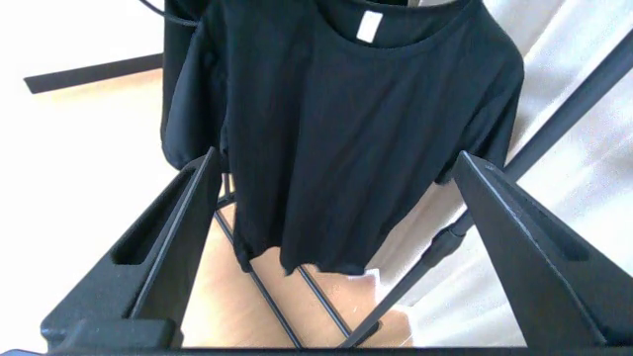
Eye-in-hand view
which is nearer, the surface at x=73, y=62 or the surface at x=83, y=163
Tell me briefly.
The closer one is the surface at x=83, y=163.

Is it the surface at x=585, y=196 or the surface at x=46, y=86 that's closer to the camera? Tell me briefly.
The closer one is the surface at x=585, y=196.

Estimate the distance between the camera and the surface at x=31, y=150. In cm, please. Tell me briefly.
Depth: 127 centimetres.

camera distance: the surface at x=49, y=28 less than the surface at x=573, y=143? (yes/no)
No

